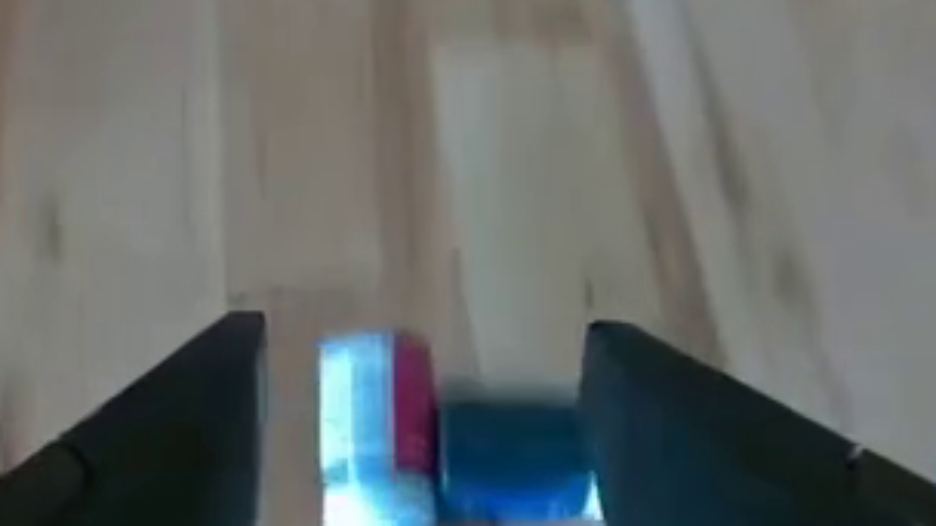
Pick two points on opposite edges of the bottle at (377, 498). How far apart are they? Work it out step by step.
True size ≈ 1.7 cm
Opposite edges: (324, 498), (432, 498)
Size in the image = 432 - 324 = 108 px
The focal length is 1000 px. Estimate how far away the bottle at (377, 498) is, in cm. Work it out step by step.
Depth = focal length × true size / size in the image = 1000 × 1.7 / 108 = 15.7 cm
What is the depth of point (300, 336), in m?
0.181
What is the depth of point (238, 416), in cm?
8.6
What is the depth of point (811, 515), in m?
0.064
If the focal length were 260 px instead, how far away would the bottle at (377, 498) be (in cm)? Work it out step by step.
Depth = focal length × true size / size in the image = 260 × 1.7 / 108 = 4.1 cm
